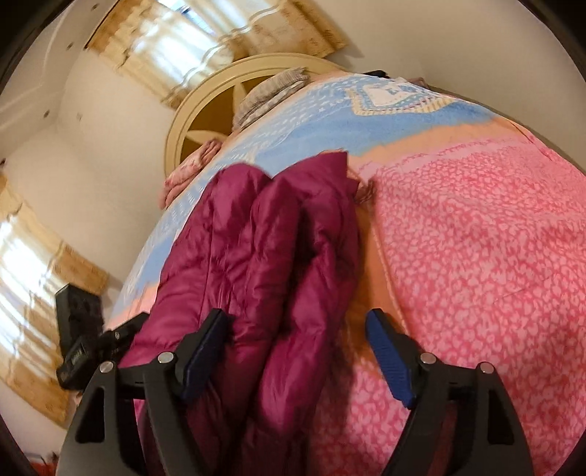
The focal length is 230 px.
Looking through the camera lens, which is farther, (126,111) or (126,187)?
(126,187)

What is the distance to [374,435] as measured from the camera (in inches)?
2.83

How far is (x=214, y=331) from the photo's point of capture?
9.3 cm

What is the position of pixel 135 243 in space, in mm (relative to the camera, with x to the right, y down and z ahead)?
(-1653, -93, 1940)

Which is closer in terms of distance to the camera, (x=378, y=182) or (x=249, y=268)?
(x=249, y=268)

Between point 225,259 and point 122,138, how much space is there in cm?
242.4

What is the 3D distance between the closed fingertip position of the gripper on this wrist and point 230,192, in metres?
0.089

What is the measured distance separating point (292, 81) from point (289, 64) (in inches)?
11.92

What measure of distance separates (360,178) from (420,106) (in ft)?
0.586

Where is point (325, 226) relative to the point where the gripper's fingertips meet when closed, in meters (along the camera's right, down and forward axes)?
(0.017, -0.052, 0.003)

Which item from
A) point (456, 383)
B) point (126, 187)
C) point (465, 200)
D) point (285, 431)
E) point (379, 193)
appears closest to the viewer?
point (456, 383)

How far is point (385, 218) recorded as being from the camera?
151mm

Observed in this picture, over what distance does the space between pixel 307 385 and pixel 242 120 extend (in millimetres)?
1544

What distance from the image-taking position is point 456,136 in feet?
0.535

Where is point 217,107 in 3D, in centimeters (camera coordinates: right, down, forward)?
(-59.5, -111.8, 141.4)

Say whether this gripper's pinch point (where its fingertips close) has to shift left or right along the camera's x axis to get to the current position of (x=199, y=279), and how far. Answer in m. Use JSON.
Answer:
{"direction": "left", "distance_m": 0.061}

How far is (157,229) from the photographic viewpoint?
1135mm

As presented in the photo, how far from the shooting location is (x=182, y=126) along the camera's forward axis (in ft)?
4.943

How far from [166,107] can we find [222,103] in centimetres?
53.8

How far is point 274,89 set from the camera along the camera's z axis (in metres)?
1.127

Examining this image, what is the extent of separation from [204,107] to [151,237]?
109.2 cm

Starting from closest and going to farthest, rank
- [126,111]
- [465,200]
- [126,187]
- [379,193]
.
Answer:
[465,200]
[379,193]
[126,111]
[126,187]

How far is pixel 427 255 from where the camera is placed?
114mm

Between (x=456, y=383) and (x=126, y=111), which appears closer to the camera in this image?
(x=456, y=383)

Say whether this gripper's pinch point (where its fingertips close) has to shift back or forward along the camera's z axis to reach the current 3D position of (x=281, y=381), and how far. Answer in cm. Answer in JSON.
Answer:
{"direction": "back", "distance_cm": 3.6}

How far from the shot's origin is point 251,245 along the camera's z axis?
0.130 meters

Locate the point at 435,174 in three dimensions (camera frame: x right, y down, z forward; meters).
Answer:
(0.113, -0.063, 0.149)
